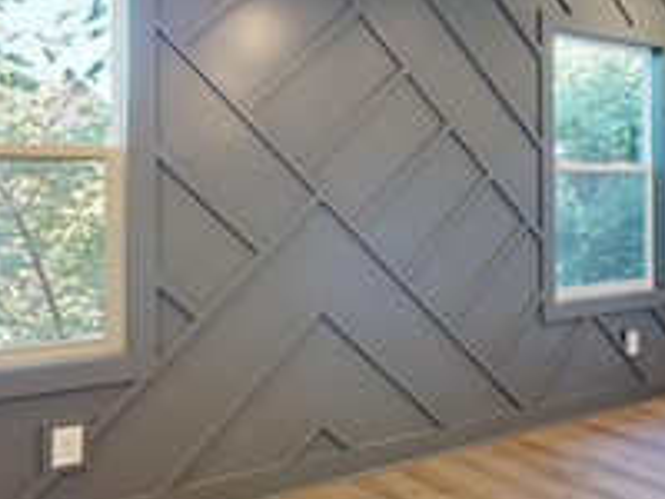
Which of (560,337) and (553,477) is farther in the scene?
(560,337)

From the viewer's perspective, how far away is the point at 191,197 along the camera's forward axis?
136 inches

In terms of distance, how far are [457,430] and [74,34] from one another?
2298 mm

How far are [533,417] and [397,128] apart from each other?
164 centimetres

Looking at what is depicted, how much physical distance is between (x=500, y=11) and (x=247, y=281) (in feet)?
5.91

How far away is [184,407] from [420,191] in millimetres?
1325

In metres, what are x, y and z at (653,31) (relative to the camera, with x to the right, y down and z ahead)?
(1.85, -1.27, 4.60)

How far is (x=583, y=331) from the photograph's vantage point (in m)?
4.47

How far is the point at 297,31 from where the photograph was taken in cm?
361

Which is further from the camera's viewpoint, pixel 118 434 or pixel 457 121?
pixel 457 121

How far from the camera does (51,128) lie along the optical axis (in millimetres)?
3298

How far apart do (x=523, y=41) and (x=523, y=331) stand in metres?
1.47

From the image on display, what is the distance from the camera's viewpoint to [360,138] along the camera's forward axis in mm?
3770

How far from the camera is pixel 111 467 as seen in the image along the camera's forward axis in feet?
11.1

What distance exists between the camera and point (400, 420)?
3919 mm

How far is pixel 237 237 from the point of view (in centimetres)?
353

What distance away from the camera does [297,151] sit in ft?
11.9

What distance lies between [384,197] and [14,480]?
1.67 meters

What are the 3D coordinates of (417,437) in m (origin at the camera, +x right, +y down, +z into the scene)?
(0.42, 0.84, 3.95)

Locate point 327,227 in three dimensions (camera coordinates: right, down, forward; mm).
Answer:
(16, -99, 3722)

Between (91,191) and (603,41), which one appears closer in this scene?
(91,191)
